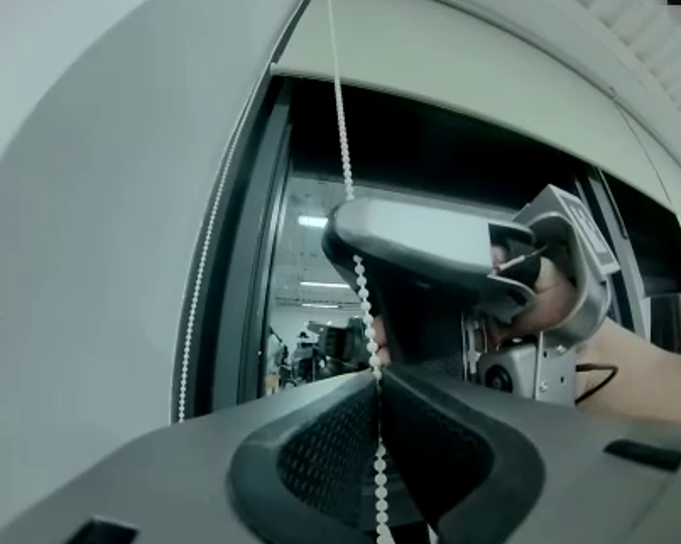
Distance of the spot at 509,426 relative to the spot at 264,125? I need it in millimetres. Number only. 473
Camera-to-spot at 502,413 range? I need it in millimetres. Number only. 58
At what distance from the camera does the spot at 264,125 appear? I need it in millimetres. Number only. 386
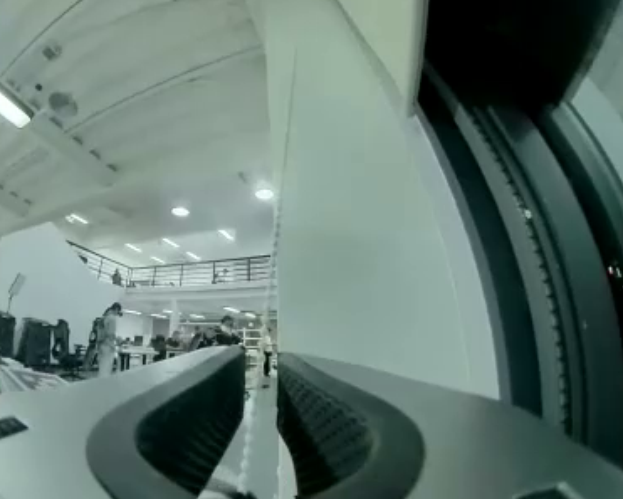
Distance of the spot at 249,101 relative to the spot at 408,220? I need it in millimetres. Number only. 1540
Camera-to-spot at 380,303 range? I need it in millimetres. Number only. 288
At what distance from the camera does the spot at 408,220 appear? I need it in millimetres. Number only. 308
